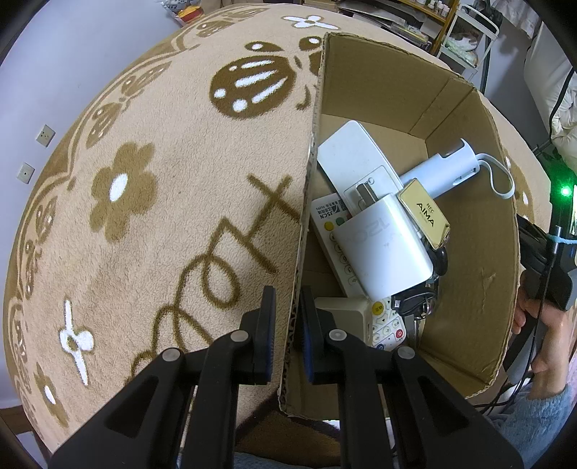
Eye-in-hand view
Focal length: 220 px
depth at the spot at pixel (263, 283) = 18.6 centimeters.
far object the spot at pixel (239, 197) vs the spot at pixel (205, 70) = The spot at pixel (205, 70).
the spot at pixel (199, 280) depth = 18.5 centimeters.
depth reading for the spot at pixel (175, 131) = 21.0 centimeters.
